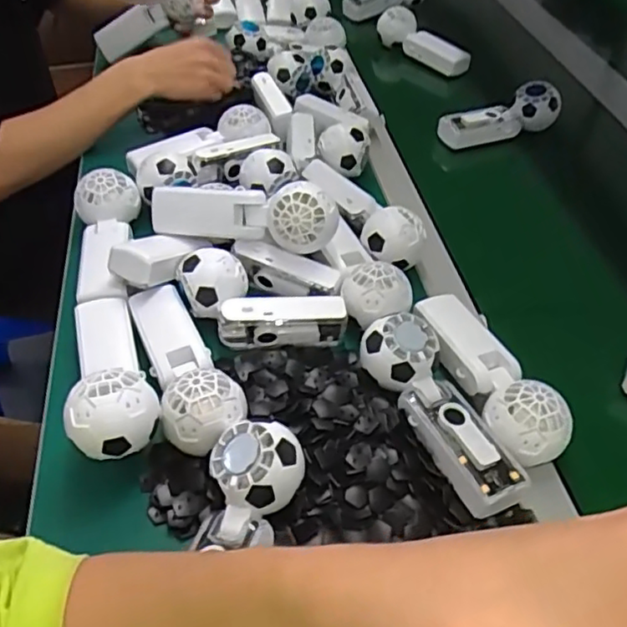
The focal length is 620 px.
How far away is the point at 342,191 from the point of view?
2.096 ft

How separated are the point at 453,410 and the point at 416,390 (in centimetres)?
3.3

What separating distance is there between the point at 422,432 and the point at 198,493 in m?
0.172

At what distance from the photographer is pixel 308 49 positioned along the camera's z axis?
88.6 centimetres

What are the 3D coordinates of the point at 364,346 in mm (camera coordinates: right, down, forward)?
(42, 27, 509)

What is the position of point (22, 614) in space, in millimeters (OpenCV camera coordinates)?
(-136, 141, 292)

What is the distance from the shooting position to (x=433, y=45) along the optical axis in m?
0.934

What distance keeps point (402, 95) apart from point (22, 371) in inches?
38.43

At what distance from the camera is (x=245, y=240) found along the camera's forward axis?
578 millimetres

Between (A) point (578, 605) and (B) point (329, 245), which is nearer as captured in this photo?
(A) point (578, 605)

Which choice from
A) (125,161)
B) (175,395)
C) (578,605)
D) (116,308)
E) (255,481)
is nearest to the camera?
(578,605)

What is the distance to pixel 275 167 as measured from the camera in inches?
25.35

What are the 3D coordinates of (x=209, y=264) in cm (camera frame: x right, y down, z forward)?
(-9.0, -4.2, 53.9)

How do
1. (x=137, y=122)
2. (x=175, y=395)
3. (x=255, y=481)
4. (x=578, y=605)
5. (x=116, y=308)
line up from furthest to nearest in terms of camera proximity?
1. (x=137, y=122)
2. (x=116, y=308)
3. (x=175, y=395)
4. (x=255, y=481)
5. (x=578, y=605)

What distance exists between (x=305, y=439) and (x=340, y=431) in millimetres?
27

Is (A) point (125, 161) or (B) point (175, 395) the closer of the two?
(B) point (175, 395)

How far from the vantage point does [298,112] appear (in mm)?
749

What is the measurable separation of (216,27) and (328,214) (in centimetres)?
54.0

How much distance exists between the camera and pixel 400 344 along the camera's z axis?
1.615ft

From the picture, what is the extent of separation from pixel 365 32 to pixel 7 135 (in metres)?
0.622

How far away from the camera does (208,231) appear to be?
577 mm

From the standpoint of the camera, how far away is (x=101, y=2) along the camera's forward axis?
97.7 cm

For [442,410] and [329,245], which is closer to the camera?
[442,410]
